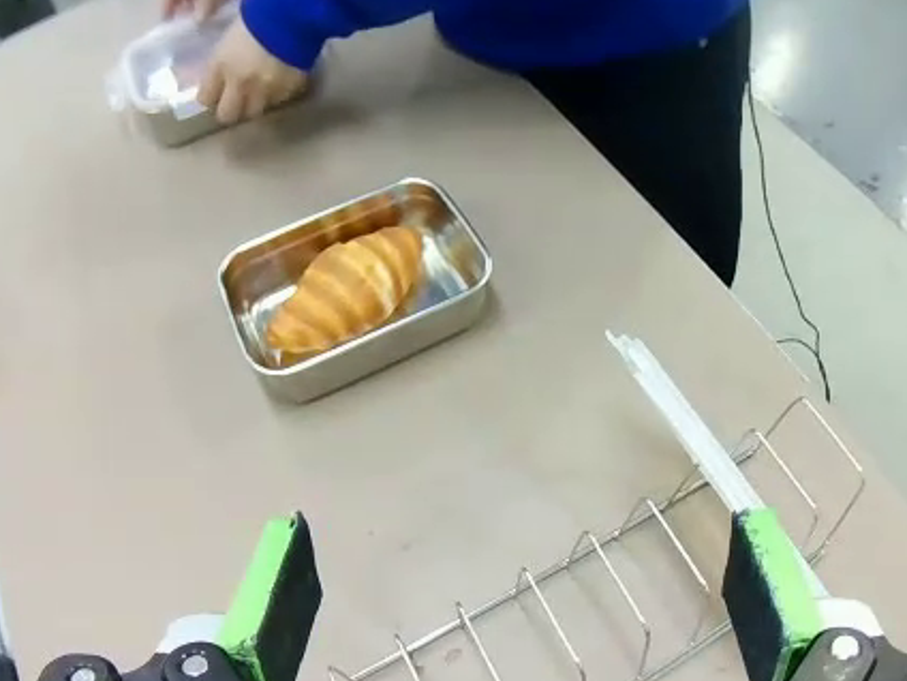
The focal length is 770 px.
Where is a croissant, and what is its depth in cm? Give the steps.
Position in the image: (351, 288)
Opposite edges: (270, 323), (421, 258)
Apparent size = √((421 - 270)² + (323 - 258)²) = 164 px
Physical size ≈ 12.6 cm
Depth = focal length · physical size / apparent size = 770 · 12.6 / 164 = 59.2 cm
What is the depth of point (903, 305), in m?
1.61
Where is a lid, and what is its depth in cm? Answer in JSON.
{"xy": [165, 63], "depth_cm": 75.9}
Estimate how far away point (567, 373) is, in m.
0.55
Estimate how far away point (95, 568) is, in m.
0.47
